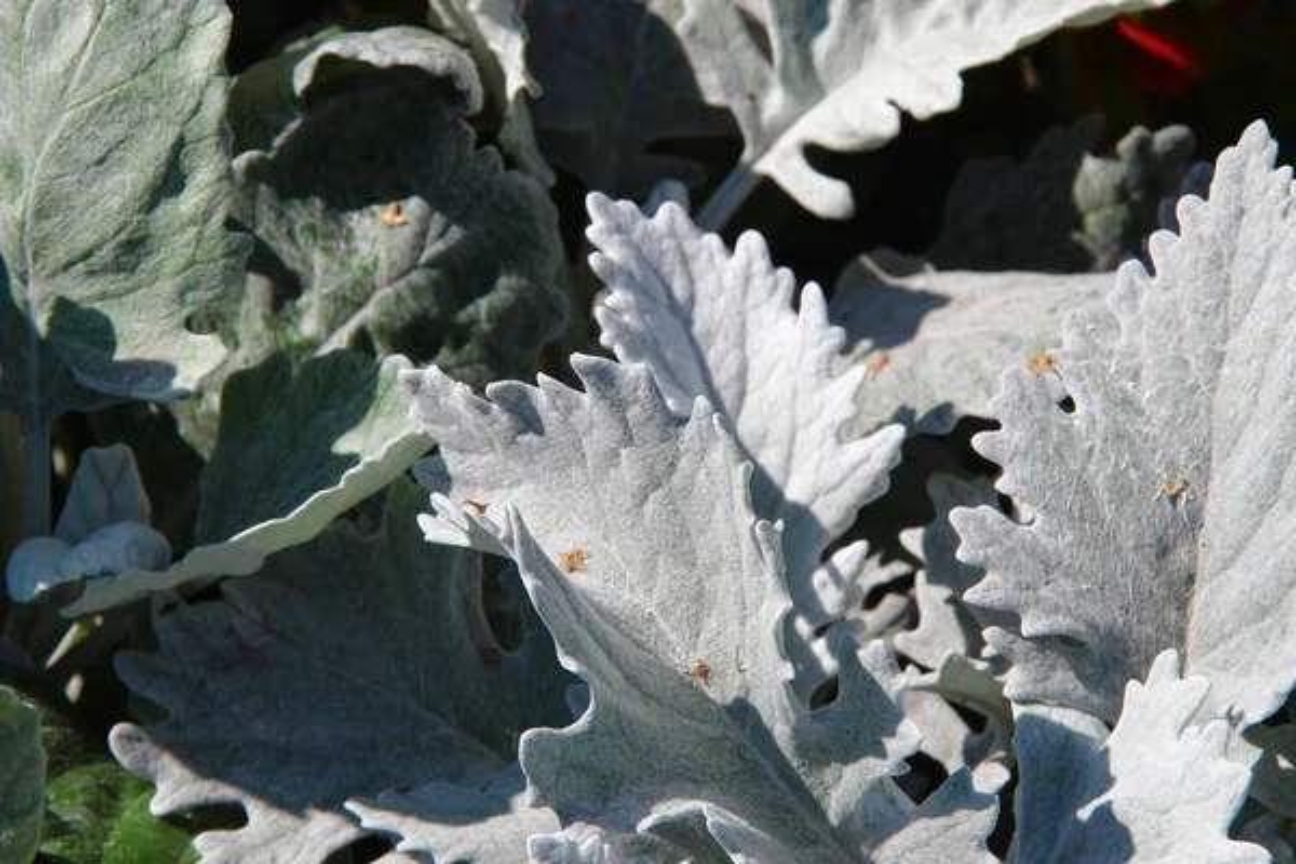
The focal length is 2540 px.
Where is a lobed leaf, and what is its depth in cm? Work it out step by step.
Position in the image: (748, 381)
Opposite edges: (597, 195), (860, 601)
Apparent size = √((860 − 597)² + (601 − 195)²) = 484 px
True size ≈ 8.3 cm
Depth = focal length × true size ÷ apparent size = 2540 × 8.3 ÷ 484 = 43.6 cm
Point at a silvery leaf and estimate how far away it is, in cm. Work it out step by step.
Position in the image: (681, 627)
Opposite edges: (439, 372), (858, 856)
Apparent size = √((858 − 439)² + (856 − 372)²) = 640 px
True size ≈ 9.8 cm
Depth = focal length × true size ÷ apparent size = 2540 × 9.8 ÷ 640 = 38.9 cm
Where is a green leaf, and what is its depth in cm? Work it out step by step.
Position in the image: (288, 465)
Opposite edges: (63, 612), (409, 366)
Apparent size = √((409 − 63)² + (612 − 366)²) = 425 px
True size ≈ 7.3 cm
Depth = focal length × true size ÷ apparent size = 2540 × 7.3 ÷ 425 = 43.6 cm
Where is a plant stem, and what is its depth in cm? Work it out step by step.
Position in the image: (35, 474)
Opposite edges: (33, 405), (35, 536)
Apparent size = √((35 − 33)² + (536 − 405)²) = 131 px
True size ≈ 2.3 cm
Depth = focal length × true size ÷ apparent size = 2540 × 2.3 ÷ 131 = 44.6 cm
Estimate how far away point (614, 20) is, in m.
0.53
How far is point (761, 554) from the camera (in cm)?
37.8
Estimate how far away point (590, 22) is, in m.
0.53
